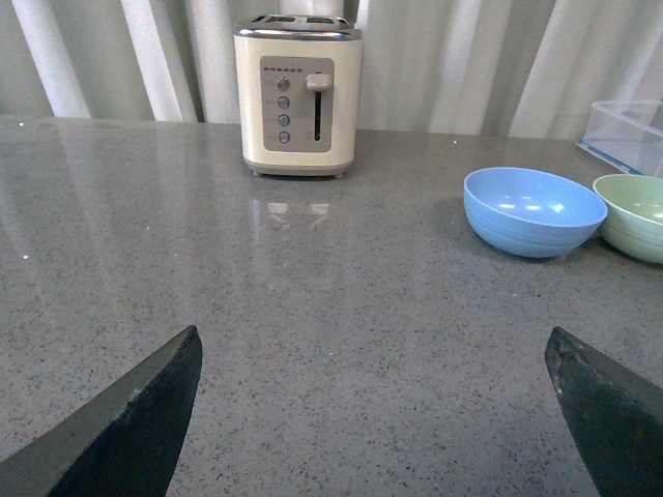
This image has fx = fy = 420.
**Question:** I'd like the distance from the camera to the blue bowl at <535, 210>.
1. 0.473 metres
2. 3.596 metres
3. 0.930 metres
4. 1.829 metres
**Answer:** 1

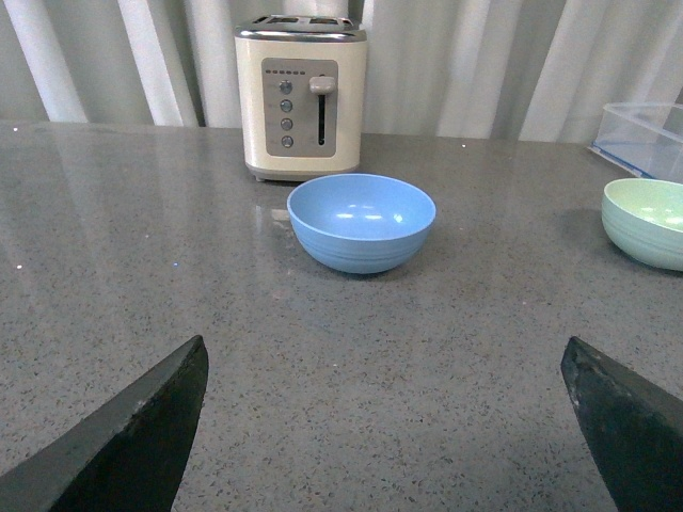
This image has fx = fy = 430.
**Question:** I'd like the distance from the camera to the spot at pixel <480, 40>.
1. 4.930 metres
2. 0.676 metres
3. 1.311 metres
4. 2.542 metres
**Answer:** 2

